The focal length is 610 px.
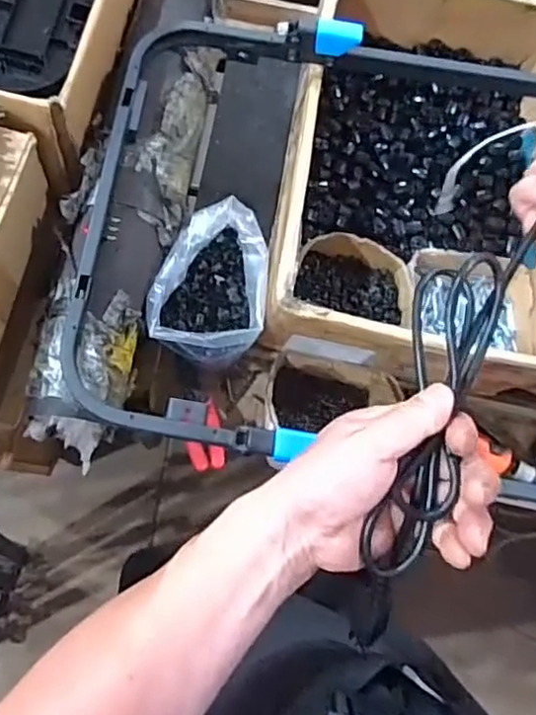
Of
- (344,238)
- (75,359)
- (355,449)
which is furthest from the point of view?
(344,238)

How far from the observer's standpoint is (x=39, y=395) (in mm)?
624

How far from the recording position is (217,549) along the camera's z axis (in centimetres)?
42.2

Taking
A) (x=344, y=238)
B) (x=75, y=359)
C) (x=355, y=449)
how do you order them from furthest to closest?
(x=344, y=238), (x=75, y=359), (x=355, y=449)

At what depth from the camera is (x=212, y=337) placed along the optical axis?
69.9cm

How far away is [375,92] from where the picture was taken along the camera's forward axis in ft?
3.070

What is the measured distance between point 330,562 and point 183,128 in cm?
50.9

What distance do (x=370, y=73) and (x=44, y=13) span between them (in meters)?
0.532

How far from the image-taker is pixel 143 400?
33.62 inches

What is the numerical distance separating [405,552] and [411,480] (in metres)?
0.047

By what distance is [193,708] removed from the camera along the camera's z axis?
0.414m

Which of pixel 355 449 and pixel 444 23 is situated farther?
pixel 444 23

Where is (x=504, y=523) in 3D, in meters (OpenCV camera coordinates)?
(0.499, 0.341, 1.510)

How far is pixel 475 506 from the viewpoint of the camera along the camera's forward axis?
15.89 inches

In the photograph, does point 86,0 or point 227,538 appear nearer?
point 227,538

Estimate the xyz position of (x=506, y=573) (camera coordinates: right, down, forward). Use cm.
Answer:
(53.1, 47.3, 161.8)

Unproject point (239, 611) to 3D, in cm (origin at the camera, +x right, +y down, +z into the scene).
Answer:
(-2.3, 15.4, 41.9)

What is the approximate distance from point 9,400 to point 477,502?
1.992ft

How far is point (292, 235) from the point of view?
0.703 metres

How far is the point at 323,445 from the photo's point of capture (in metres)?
0.417

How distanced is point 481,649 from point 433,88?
1.301 meters

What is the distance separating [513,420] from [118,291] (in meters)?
0.606

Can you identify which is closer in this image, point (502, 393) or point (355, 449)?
point (355, 449)
